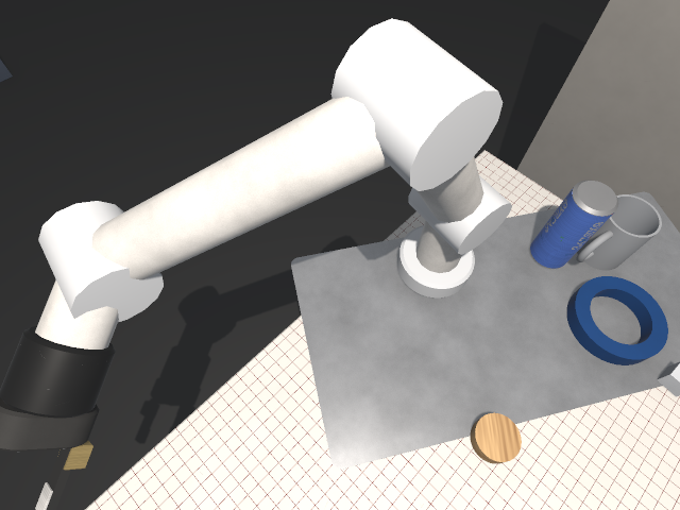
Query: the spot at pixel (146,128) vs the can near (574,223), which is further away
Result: I'd go with the spot at pixel (146,128).
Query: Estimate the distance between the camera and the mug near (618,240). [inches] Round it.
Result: Maybe 22 in.
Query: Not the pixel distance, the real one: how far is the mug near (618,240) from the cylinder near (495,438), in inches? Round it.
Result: Roughly 12 in.
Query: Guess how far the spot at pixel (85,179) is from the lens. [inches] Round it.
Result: 71 in.
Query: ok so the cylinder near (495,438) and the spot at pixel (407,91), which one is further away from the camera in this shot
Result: It would be the cylinder near (495,438).
